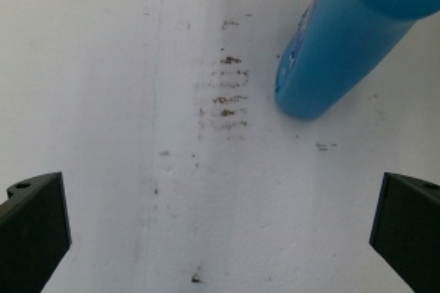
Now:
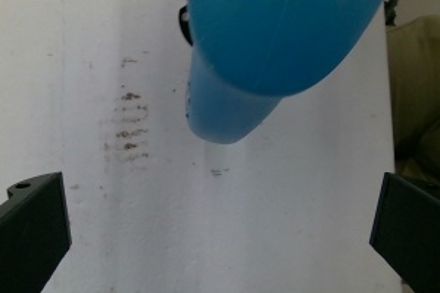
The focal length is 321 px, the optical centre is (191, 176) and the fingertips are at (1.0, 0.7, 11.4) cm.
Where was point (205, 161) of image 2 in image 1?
[310, 133]
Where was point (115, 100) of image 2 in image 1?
[213, 64]
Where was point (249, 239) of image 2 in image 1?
[357, 224]
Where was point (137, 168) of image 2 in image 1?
[234, 137]
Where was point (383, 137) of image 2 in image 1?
out of view
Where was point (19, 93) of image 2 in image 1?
[112, 52]
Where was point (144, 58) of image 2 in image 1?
[247, 21]
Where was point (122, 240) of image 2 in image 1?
[213, 215]
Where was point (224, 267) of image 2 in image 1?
[327, 253]
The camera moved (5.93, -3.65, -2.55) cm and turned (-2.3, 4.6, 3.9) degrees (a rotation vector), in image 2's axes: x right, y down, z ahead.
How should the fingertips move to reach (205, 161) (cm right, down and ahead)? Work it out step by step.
In image 1: (310, 133)
Lens distortion: small
Without the rotation = (310, 133) rotated by (2.3, -4.6, -3.9) degrees = (279, 114)
Parallax in x = 279 − 205 = 74 px
Pixels from centre = 279 − 191 = 88 px
Depth = (focal length × move right − pixels from centre × move ahead) ÷ parallax = (321 × 5.93 − 88 × (-2.55)) ÷ 74 = (1903.53 − (-224.4)) ÷ 74 = 2127.93 ÷ 74 = 28.8 cm
Right of the camera = (x − centre x) × depth ÷ focal length = (205 − 191) × 28.8 ÷ 321 = 1.3 cm
Down from the camera = (y − centre y) × depth ÷ focal length = (161 − 176) × 28.8 ÷ 321 = -1.3 cm
Offset = (right, down, depth) − fingertips = (1.3, -1.3, 28.8) − (1.0, 0.7, 11.4) = (0.3, -2.0, 17.4) cm
Between the fingers? no
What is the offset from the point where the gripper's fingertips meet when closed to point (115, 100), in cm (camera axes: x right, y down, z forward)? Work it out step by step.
In image 1: (213, 64)
Lens distortion: small
Without the rotation = (213, 64) rotated by (2.3, -4.6, -3.9) degrees = (179, 49)
Parallax in x = 179 − 115 = 64 px
Pixels from centre = 179 − 191 = -12 px
Depth = (focal length × move right − pixels from centre × move ahead) ÷ parallax = (321 × 5.93 − (-12) × (-2.55)) ÷ 64 = (1903.53 − 30.6) ÷ 64 = 1872.93 ÷ 64 = 29.3 cm
Right of the camera = (x − centre x) × depth ÷ focal length = (115 − 191) × 29.3 ÷ 321 = -6.9 cm
Down from the camera = (y − centre y) × depth ÷ focal length = (100 − 176) × 29.3 ÷ 321 = -6.9 cm
Offset = (right, down, depth) − fingertips = (-6.9, -6.9, 29.3) − (1.0, 0.7, 11.4) = (-7.9, -7.6, 17.9) cm
Between the fingers? no
